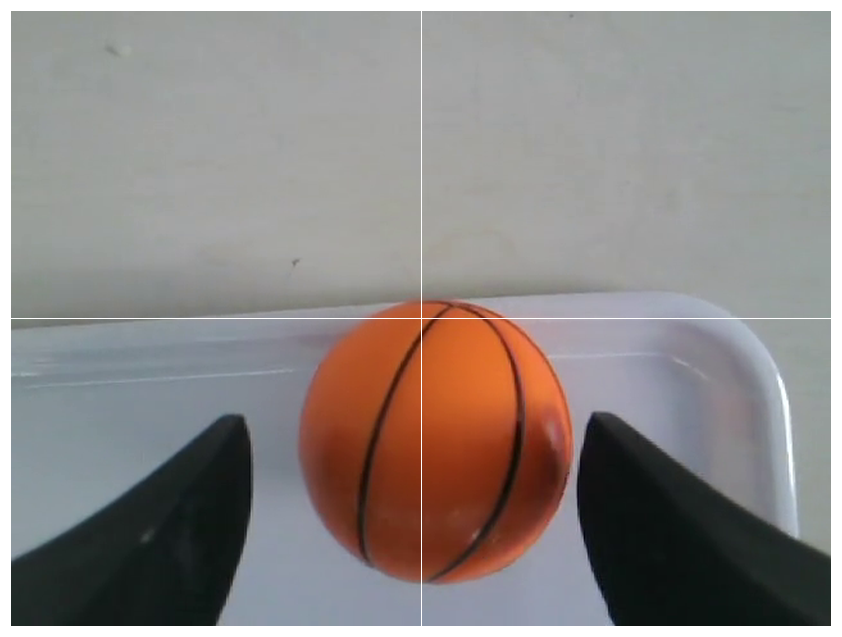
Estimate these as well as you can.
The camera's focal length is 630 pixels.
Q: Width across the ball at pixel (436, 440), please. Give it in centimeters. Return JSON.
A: {"result_cm": 5.4}
